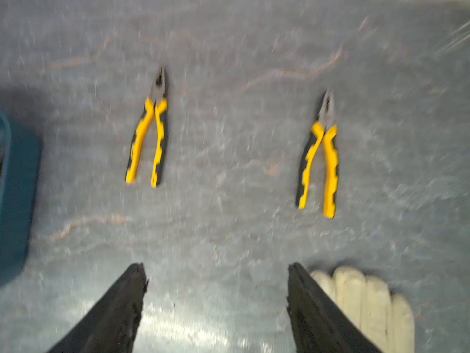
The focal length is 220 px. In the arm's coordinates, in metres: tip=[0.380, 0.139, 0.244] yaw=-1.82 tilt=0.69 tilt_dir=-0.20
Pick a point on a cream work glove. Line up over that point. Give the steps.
Cream work glove: at (366, 298)
Where the gripper would land: (219, 228)
Offset right in the picture ≈ 0.188 m
Offset up in the picture ≈ -0.077 m
Picture right, in the arm's axes = (cos(yaw), sin(yaw)) = (cos(-1.82), sin(-1.82)) = (-0.247, -0.969)
Picture up, in the arm's axes = (-sin(yaw), cos(yaw)) = (0.969, -0.247)
Move = offset right × picture right + offset up × picture up = 0.188 × (-0.247, -0.969) + (-0.077) × (0.969, -0.247) = (-0.121, -0.163) m
Target = tip + move = (0.380, 0.139) + (-0.121, -0.163) = (0.259, -0.024) m
Length of the move = √((-0.121)² + (-0.163)²) = 0.203 m
Lined up before the move (within 0.02 m)? 0.203 ≥ 0.02, so no
